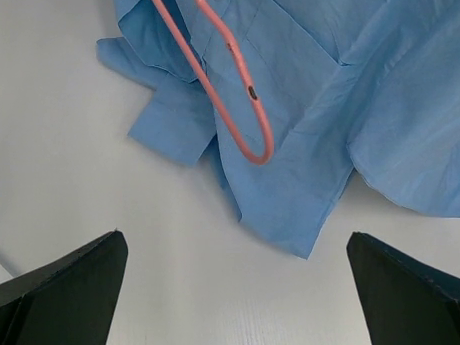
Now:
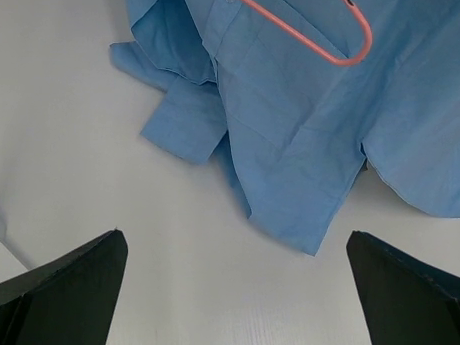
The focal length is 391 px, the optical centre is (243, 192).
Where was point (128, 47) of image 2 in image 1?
[116, 43]
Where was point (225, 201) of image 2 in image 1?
[216, 203]
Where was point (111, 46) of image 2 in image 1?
[98, 42]
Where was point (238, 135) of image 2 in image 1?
[227, 138]
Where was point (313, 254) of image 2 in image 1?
[305, 257]
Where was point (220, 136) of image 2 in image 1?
[210, 137]
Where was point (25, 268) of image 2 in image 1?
[11, 273]
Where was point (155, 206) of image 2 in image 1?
[144, 209]
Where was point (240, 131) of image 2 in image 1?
[230, 133]
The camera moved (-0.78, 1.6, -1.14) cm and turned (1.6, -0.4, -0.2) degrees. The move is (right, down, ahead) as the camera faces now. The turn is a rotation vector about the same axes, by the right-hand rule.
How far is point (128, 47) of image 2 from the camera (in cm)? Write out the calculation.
In image 1: (116, 43)
Lens distortion: small
With the camera's turn undone = (116, 43) rotated by (-1.6, 0.4, 0.2) degrees = (121, 55)
Disparity in y = 55 - 47 = 8 px, too small to triangulate
Depth ≈ 53.7 cm
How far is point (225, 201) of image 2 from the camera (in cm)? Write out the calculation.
In image 1: (216, 203)
Lens distortion: small
With the camera's turn undone = (216, 203) rotated by (-1.6, 0.4, 0.2) degrees = (219, 214)
Disparity in y = 214 - 201 = 13 px
Pixels from centre = 214 - 192 = 22 px
Depth = (focal length × move down - pixels from centre × move ahead) / disparity = (391 × 1.6 - 22 × (-1.14)) / 13 = (625.6 - (-25.08)) / 13 = 650.68 / 13 = 50.1 cm
